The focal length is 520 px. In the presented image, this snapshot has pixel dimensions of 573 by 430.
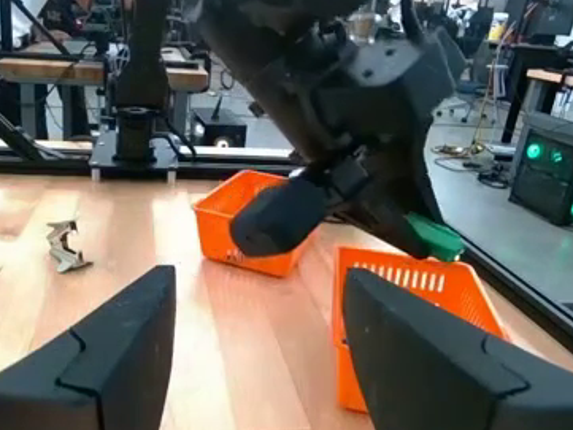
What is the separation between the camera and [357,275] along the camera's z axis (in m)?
0.103

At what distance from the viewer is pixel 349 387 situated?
0.343 metres

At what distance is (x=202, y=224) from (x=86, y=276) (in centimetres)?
12.0

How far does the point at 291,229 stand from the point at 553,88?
3749 mm

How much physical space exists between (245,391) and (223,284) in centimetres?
14.3

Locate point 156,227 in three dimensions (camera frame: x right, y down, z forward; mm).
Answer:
(-149, 14, 576)

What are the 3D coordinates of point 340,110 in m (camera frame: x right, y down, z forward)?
(0.029, -0.059, 0.298)

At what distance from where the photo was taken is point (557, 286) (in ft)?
8.015

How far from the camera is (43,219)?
1.824 feet

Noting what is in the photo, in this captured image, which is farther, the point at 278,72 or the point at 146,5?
the point at 146,5

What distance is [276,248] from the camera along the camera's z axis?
295 mm

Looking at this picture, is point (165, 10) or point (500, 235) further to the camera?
point (500, 235)

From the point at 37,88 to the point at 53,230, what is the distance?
1.654m

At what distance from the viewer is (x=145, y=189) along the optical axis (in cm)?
68.3

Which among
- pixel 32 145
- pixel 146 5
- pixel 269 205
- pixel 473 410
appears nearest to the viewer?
pixel 473 410

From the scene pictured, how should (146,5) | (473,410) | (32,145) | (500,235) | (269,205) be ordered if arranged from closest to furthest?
(473,410) < (269,205) < (146,5) < (32,145) < (500,235)

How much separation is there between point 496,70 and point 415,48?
12.712 ft

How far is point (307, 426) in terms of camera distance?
12.89 inches

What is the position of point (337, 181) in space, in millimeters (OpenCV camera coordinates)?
(28, -19, 298)

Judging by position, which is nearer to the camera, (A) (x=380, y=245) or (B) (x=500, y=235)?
(A) (x=380, y=245)

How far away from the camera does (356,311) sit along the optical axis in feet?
0.327

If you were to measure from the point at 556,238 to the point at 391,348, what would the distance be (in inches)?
126.62

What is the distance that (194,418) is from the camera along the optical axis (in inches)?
12.50
